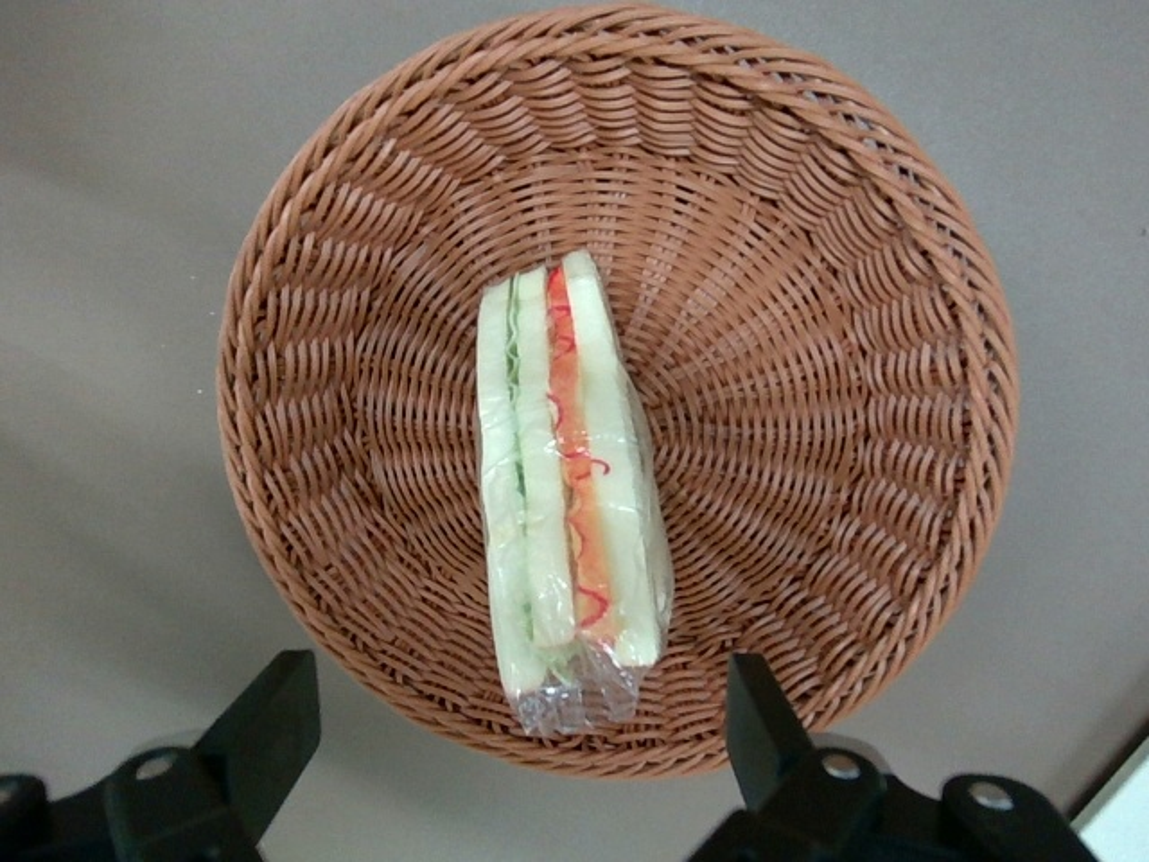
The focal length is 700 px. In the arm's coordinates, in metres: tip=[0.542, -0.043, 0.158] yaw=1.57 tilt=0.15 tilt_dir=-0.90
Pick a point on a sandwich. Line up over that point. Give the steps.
Sandwich: pixel (566, 521)
Spot straight below the gripper: (552, 585)
Error right in the picture ≈ 0.003 m
Error up in the picture ≈ 0.015 m
Picture right, in the arm's axes = (cos(yaw), sin(yaw)) = (cos(1.57), sin(1.57)) = (0.001, 1.000)
Picture up, in the arm's axes = (-sin(yaw), cos(yaw)) = (-1.000, 0.001)
Move = error right · picture right + error up · picture up = 0.003 · (0.001, 1.000) + 0.015 · (-1.000, 0.001) = (-0.015, 0.003) m
Target = tip + move = (0.542, -0.043) + (-0.015, 0.003) = (0.527, -0.040) m
Distance to move = √((-0.015)² + 0.003²) = 0.015 m
Lined up to begin with (within 0.02 m)? 0.015 < 0.02, so yes
